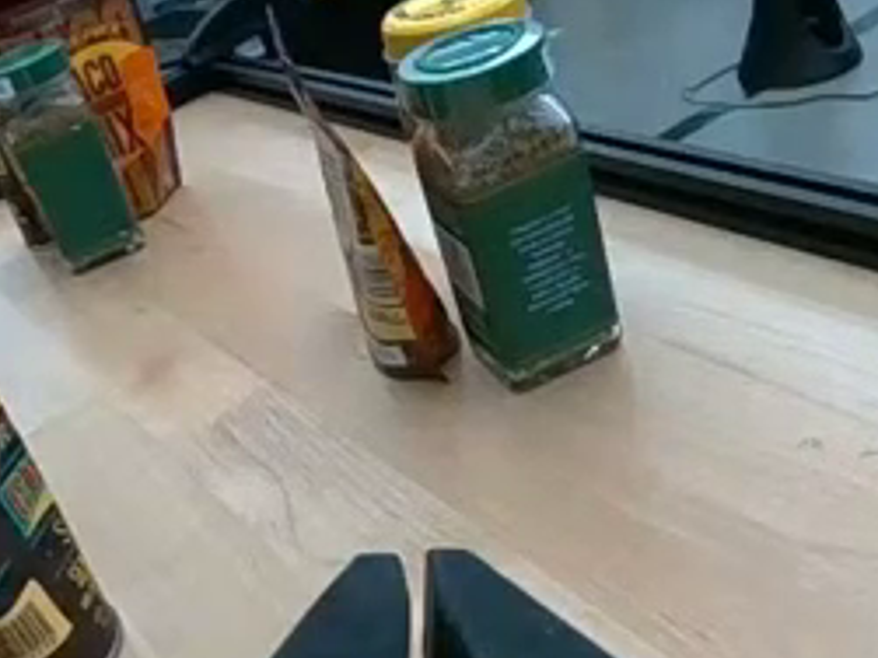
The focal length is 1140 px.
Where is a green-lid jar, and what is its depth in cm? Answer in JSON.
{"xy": [40, 113], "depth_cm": 53.9}
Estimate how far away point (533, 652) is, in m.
0.08
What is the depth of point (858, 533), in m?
0.28
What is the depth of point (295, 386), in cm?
42.0
